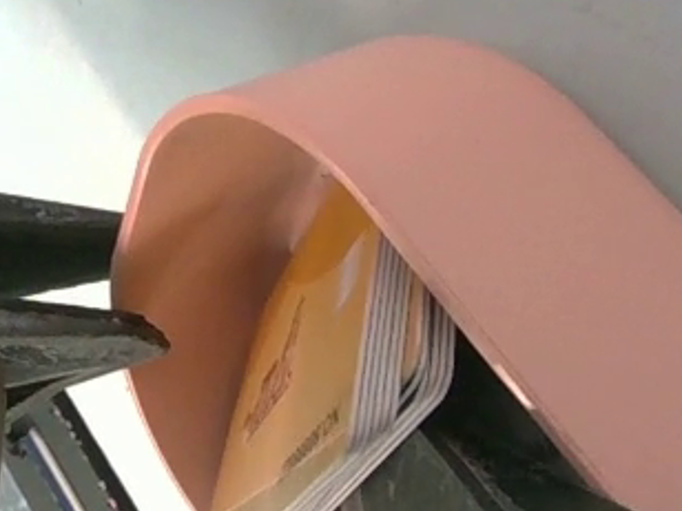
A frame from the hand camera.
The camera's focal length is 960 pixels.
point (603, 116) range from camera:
0.136 m.
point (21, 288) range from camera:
0.184 m.
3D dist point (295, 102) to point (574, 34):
0.042 m.
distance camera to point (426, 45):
0.136 m.
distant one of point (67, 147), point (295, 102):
Point (67, 147).
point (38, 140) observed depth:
0.287 m.
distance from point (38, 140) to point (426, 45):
0.185 m.
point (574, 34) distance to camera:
0.135 m.
